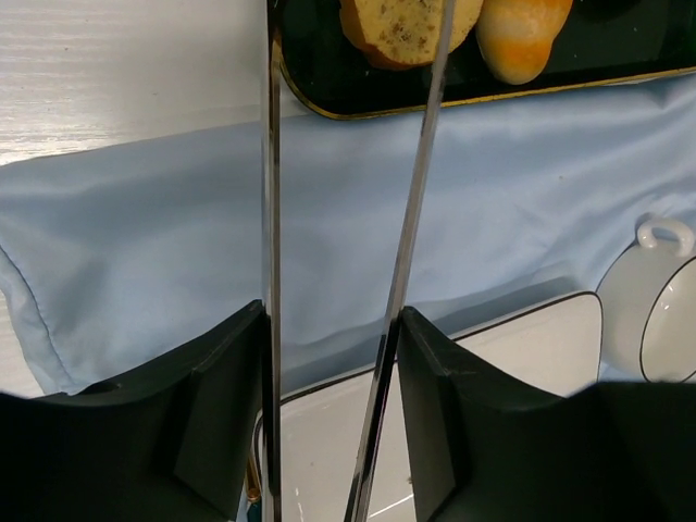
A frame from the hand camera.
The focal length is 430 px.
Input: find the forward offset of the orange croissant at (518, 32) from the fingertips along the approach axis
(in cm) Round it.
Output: Close to 14 centimeters.
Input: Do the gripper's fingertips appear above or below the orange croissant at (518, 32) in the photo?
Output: The gripper's fingertips appear below the orange croissant at (518, 32) in the photo.
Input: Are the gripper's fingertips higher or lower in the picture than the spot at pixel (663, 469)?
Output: In the picture, the gripper's fingertips appear higher than the spot at pixel (663, 469).
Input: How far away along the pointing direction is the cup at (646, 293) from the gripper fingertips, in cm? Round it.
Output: 9 centimeters or so.
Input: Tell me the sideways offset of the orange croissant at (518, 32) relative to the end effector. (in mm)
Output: 89 millimeters right.
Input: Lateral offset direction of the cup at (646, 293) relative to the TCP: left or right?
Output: It's right for the cup at (646, 293).
